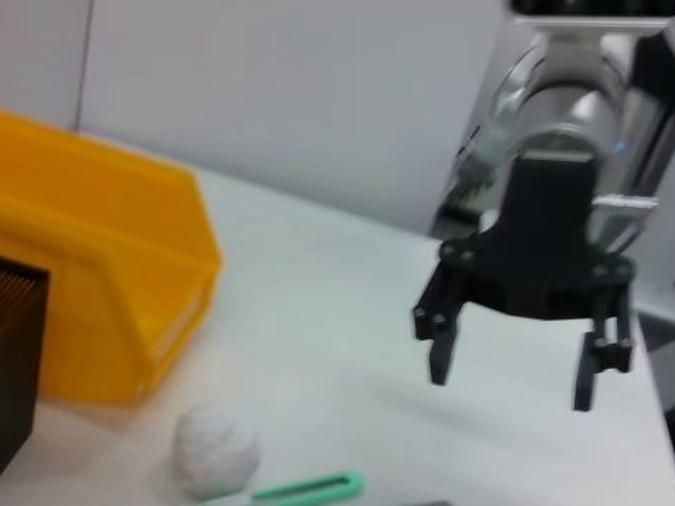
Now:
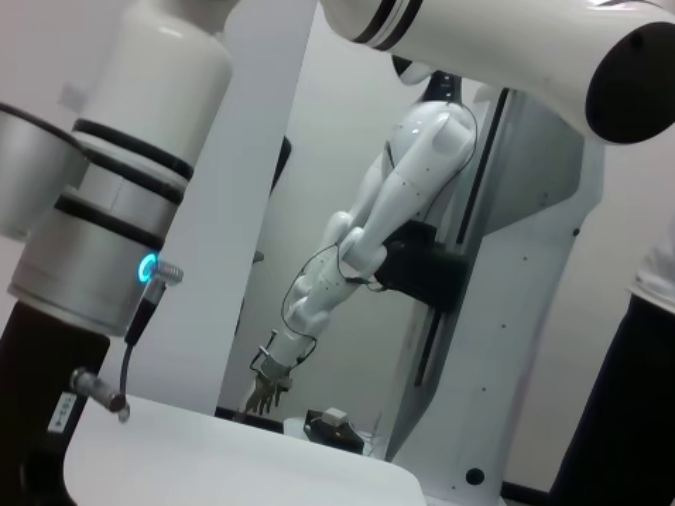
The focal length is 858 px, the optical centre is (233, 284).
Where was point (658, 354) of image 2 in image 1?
out of view
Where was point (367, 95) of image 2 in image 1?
out of view
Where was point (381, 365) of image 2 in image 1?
hidden
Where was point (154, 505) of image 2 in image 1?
[377, 327]
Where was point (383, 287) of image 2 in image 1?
hidden
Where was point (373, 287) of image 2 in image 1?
hidden
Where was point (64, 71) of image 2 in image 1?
out of view
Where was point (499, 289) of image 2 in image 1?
out of view
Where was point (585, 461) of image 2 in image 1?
out of view
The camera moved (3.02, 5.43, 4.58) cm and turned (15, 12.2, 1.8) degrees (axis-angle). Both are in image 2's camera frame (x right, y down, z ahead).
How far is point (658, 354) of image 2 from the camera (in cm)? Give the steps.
Same point in image 1: out of view, so can't triangulate
Depth by eye: about 138.4 cm
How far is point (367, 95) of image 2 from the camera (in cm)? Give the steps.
Same point in image 1: out of view, so can't triangulate
Depth by eye: about 256.8 cm
